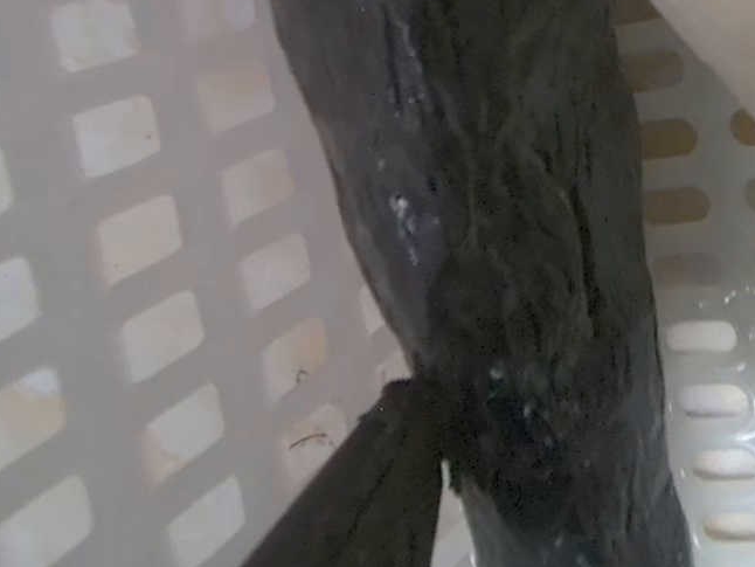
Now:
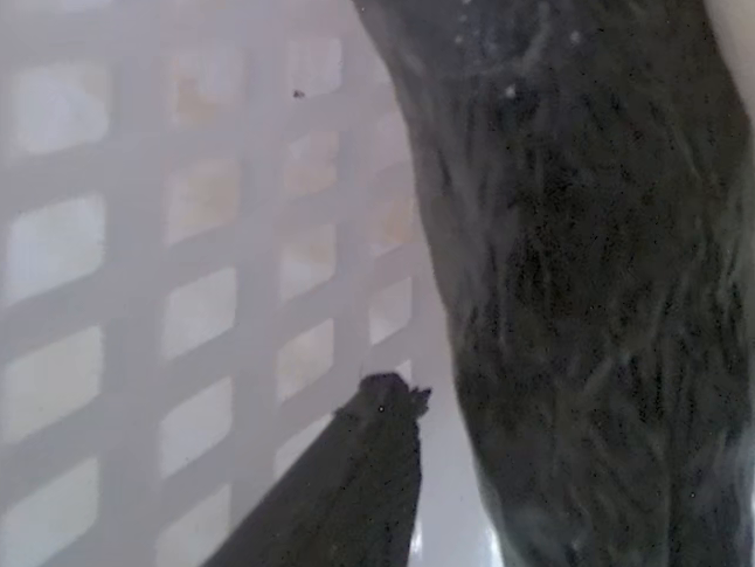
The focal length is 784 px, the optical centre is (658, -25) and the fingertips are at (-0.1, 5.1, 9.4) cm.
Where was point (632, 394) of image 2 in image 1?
[536, 145]
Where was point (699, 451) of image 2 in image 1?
[601, 195]
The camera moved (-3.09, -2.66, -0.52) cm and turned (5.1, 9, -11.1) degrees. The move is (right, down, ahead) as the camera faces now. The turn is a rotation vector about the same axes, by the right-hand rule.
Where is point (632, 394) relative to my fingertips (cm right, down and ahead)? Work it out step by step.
In image 1: (536, 145)
Lens distortion: small
With the camera's turn undone = (536, 145) rotated by (-5.1, -9, 11.1) degrees = (362, 187)
Shift in x = 362 − 632 = -270 px
Pixels from centre = 362 − 658 = -296 px
Depth = (focal length × move right − pixels from centre × move ahead) ÷ shift = (784 × (-3.09) − (-296) × (-0.52)) ÷ (-270) = (-2422.56 − 153.92) ÷ (-270) = -2576.48 ÷ (-270) = 9.5 cm
Right of the camera ≈ -0.3 cm
Down from the camera ≈ 4.8 cm
From the fingertips = (right, down, depth) − fingertips = (-0.3, 4.8, 9.5) − (-0.1, 5.1, 9.4) = (-0.2, -0.3, 0.1) cm
Would closing now pinch that exact spot? yes
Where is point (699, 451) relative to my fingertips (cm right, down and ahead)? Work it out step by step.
In image 1: (601, 195)
Lens distortion: small
With the camera's turn undone = (601, 195) rotated by (-5.1, -9, 11.1) degrees = (420, 251)
Shift in x = 420 − 699 = -279 px
Pixels from centre = 420 − 658 = -238 px
Depth = (focal length × move right − pixels from centre × move ahead) ÷ shift = (784 × (-3.09) − (-238) × (-0.52)) ÷ (-279) = (-2422.56 − 123.76) ÷ (-279) = -2546.32 ÷ (-279) = 9.1 cm
Right of the camera ≈ 0.5 cm
Down from the camera ≈ 5.2 cm
From the fingertips = (right, down, depth) − fingertips = (0.5, 5.2, 9.1) − (-0.1, 5.1, 9.4) = (0.6, 0.1, -0.3) cm
Would closing now pinch that exact spot? yes
